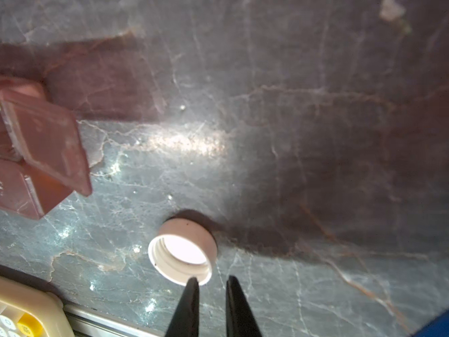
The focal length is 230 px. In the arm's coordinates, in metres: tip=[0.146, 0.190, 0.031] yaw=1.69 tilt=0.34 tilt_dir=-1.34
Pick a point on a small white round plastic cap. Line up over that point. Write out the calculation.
Small white round plastic cap: at (182, 250)
Going straight down, the gripper lands at: (218, 260)
Error right in the picture ≈ -0.018 m
Error up in the picture ≈ 0.000 m
Picture right, in the arm's axes = (cos(yaw), sin(yaw)) = (cos(1.69), sin(1.69)) = (-0.119, 0.993)
Picture up, in the arm's axes = (-sin(yaw), cos(yaw)) = (-0.993, -0.119)
Move = error right × picture right + error up × picture up = -0.018 × (-0.119, 0.993) + 0.000 × (-0.993, -0.119) = (0.002, -0.018) m
Target = tip + move = (0.146, 0.190) + (0.002, -0.018) = (0.148, 0.172) m
Distance to move = √(0.002² + (-0.018)²) = 0.018 m
Lined up before the move (within 0.02 m)? 0.018 < 0.02, so yes
